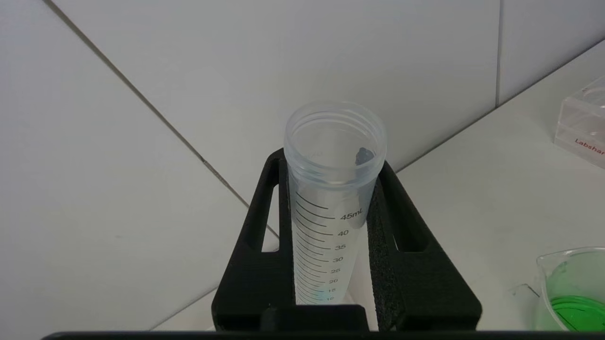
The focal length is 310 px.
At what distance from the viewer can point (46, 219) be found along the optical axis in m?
0.312

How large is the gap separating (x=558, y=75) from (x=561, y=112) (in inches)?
6.00

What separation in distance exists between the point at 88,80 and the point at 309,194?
252mm

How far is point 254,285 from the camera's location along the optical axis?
2.77 inches

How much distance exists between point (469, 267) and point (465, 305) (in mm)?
346

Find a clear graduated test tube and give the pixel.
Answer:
[333, 188]

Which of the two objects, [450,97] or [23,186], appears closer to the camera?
[23,186]

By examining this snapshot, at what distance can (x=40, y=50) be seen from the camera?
23.3 centimetres

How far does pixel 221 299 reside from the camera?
0.220 feet

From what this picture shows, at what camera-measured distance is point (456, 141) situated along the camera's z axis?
0.478 meters

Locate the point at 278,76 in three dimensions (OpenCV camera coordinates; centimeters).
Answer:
(-2.2, -9.6, 31.9)

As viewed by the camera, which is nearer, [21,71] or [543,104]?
[21,71]

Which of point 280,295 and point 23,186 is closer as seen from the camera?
point 280,295

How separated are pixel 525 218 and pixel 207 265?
1.385 ft

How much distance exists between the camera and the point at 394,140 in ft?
1.445

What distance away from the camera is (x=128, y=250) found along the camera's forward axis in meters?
0.374

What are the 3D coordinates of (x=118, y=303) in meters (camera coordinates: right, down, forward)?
(-0.252, 0.190, 0.421)

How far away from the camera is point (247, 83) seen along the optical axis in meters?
0.311
